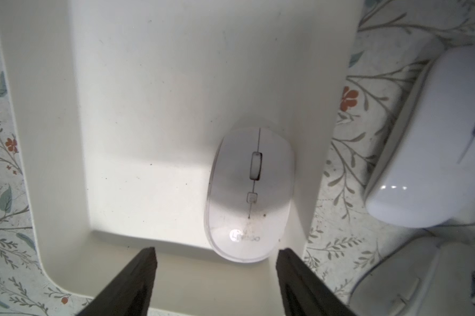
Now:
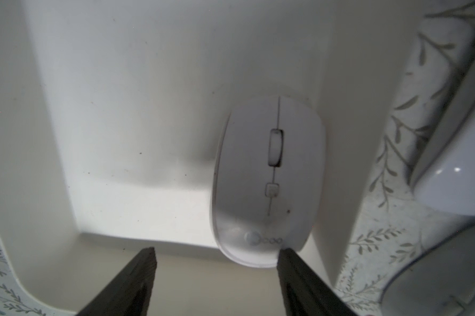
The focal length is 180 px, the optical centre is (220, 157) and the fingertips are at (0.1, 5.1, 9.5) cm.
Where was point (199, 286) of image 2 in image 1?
[192, 280]
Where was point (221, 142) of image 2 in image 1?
[215, 160]
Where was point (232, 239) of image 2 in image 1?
[220, 236]
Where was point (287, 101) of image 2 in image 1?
[266, 131]
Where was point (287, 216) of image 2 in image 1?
[263, 218]
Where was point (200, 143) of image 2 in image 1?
[199, 158]
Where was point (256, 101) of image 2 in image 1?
[243, 129]
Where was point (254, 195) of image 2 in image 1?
[238, 201]
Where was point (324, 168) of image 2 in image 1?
[294, 183]
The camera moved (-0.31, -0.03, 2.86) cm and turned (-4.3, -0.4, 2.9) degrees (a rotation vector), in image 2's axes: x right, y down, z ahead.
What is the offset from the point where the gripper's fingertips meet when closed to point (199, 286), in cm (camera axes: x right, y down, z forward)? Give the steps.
In image 1: (192, 280)
Lens distortion: small
Without the rotation = (192, 280) rotated by (4.3, 0.4, -2.9) degrees = (200, 262)
Shift in y = 262 - 286 = -24 px
Pixels from centre = 262 - 157 = 105 px
Depth = (focal length * move down - pixels from centre * move ahead) / shift = (180 * (-0.03) - 105 * 2.86) / (-24) = (-5.4 - 300.3) / (-24) = -305.7 / (-24) = 12.7 cm
Right of the camera: about -1.5 cm
Down from the camera: about 8.5 cm
From the fingertips = (right, down, depth) - fingertips = (-1.5, 8.5, 12.7) - (0.1, 5.1, 9.5) = (-1.6, 3.4, 3.2) cm
Would the fingertips close on that exact spot? no
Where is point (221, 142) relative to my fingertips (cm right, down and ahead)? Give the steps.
In image 1: (215, 160)
Lens distortion: small
Without the rotation = (215, 160) rotated by (4.3, 0.4, -2.9) degrees = (216, 147)
Shift in x = 216 - 221 = -5 px, too small to triangulate
Depth: about 9.6 cm
Right of the camera = (x - centre x) * depth / focal length = (221 - 220) * 9.6 / 180 = 0.1 cm
Down from the camera = (y - centre y) * depth / focal length = (142 - 157) * 9.6 / 180 = -0.8 cm
From the fingertips = (right, down, depth) - fingertips = (0.1, -0.8, 9.6) - (0.1, 5.1, 9.5) = (0.0, -5.9, 0.1) cm
Would the fingertips close on that exact spot? no
